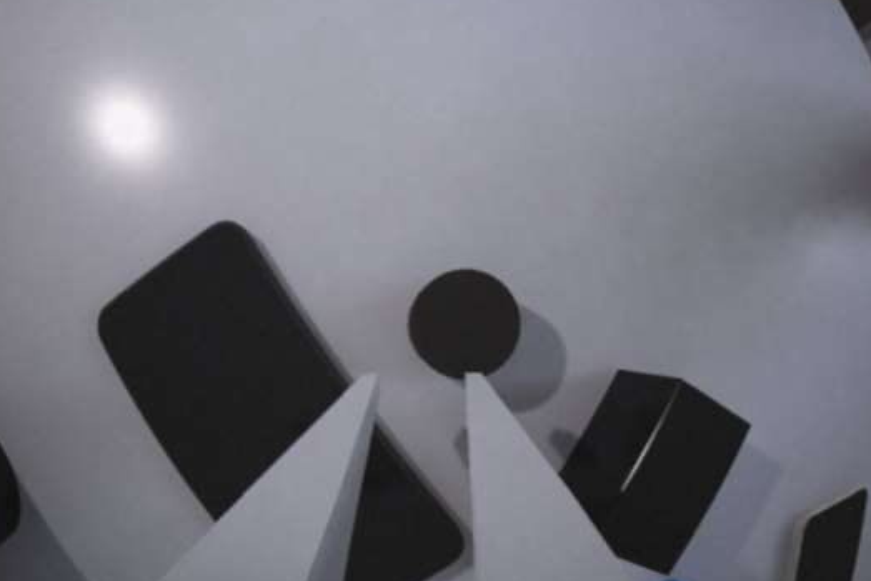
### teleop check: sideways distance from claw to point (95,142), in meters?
0.147 m to the left

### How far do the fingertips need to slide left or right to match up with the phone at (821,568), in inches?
8.8 in to the right

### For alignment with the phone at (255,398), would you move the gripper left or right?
left

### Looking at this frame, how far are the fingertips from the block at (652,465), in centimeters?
7.8 cm

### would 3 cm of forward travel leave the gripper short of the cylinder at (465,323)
no

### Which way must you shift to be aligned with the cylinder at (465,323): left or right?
right

